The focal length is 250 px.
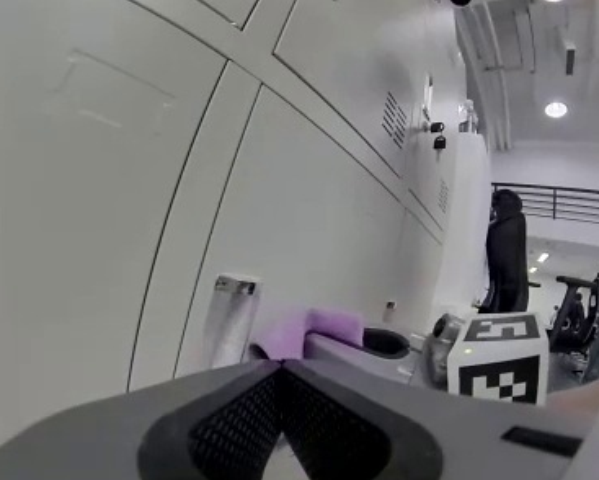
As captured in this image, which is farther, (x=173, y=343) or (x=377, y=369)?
(x=377, y=369)

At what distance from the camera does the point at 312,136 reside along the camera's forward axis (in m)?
0.212

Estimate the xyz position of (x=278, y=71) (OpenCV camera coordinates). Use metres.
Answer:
(-0.015, -0.138, 0.175)

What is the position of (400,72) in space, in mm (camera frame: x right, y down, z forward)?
(162, -259, 328)

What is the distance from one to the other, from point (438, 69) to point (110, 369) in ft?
2.444

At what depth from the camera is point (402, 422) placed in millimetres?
58

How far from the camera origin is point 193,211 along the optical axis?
0.147 m

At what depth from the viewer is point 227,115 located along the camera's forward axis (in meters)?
0.153

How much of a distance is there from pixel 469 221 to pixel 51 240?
0.760 m

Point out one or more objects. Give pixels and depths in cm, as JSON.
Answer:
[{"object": "recessed handle", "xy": [229, 317], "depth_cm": 17.6}]

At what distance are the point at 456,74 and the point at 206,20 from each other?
0.822 meters

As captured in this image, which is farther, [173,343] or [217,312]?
[217,312]

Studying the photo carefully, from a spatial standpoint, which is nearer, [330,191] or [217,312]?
[217,312]

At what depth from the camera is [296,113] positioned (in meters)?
0.195

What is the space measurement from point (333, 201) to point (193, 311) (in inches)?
6.41

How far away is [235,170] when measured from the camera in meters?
0.164

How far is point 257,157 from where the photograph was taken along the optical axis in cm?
17.4

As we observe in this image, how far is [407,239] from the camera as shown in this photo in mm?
393
